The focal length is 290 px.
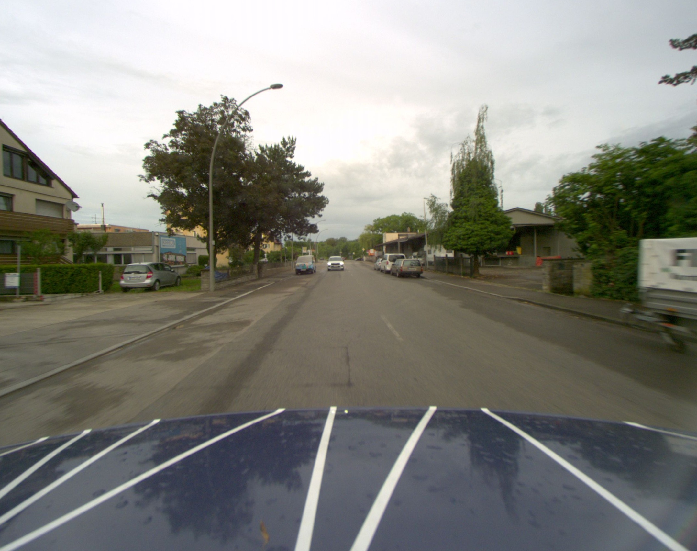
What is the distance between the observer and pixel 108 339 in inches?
254

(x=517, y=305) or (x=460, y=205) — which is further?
(x=460, y=205)

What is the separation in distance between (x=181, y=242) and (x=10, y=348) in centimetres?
2838

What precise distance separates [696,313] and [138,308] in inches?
532

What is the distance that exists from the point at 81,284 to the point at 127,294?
232 cm

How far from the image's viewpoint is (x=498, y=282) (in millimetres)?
17474

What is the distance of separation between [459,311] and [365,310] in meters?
2.86

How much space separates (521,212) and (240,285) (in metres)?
32.9

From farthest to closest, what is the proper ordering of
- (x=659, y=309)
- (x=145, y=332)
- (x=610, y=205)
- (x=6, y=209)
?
1. (x=6, y=209)
2. (x=610, y=205)
3. (x=145, y=332)
4. (x=659, y=309)

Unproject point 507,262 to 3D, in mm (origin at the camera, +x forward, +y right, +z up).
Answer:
(35631, 18554, 1628)

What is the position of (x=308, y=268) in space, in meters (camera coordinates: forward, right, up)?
(28.24, -4.00, 0.70)

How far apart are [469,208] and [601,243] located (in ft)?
29.9

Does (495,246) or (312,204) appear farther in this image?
(312,204)

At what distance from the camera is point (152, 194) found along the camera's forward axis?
1991 centimetres

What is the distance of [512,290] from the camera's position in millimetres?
14097

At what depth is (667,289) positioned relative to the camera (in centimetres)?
434

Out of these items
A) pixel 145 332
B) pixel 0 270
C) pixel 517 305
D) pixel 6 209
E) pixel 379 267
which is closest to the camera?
pixel 145 332

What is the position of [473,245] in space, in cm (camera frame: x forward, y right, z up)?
(1916, 787, 192)

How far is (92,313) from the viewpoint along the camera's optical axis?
369 inches

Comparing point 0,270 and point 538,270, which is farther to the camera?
point 538,270

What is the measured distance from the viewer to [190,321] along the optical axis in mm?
8299

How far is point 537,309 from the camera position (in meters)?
9.74

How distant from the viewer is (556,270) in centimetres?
1219
